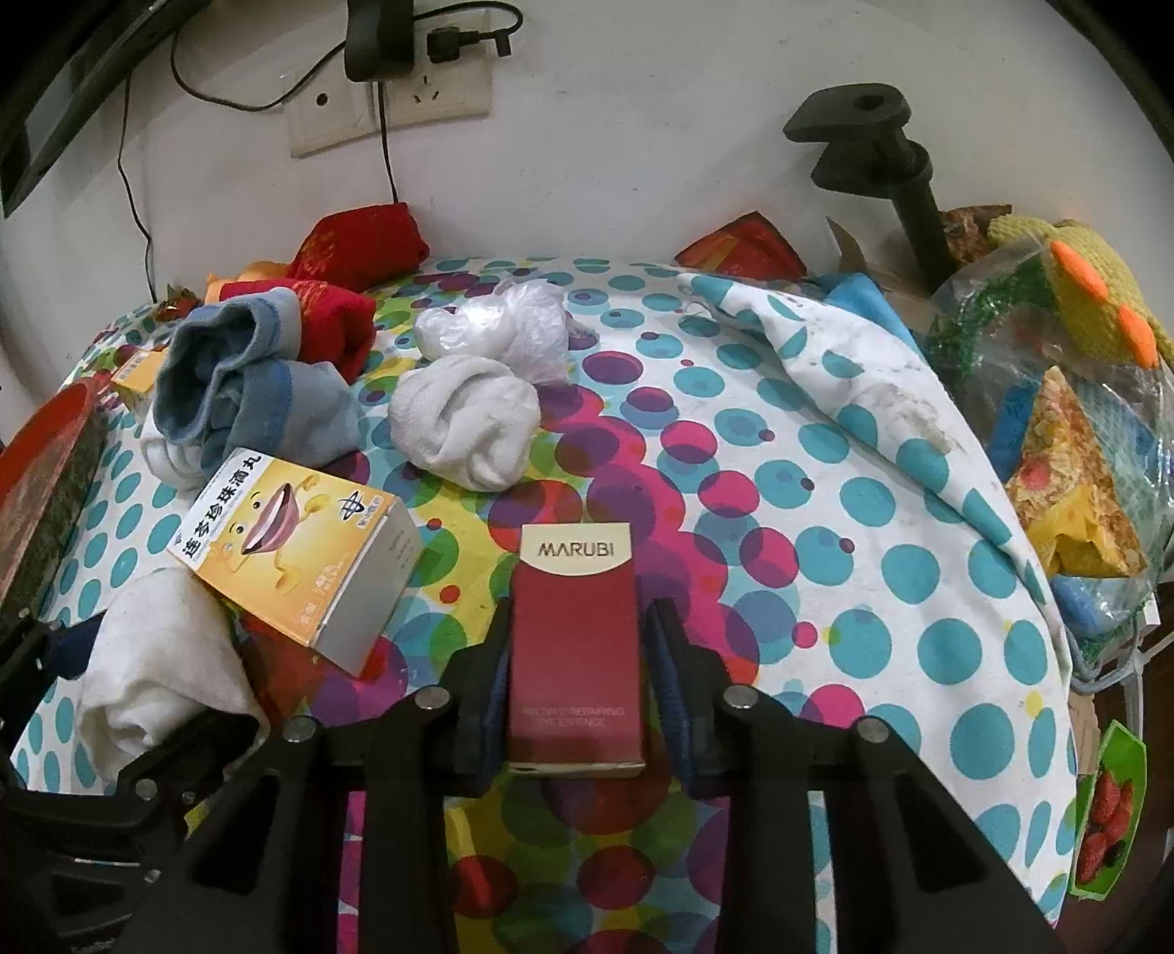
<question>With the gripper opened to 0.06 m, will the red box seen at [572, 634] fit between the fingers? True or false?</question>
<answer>true</answer>
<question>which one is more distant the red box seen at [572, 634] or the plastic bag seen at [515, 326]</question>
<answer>the plastic bag</answer>
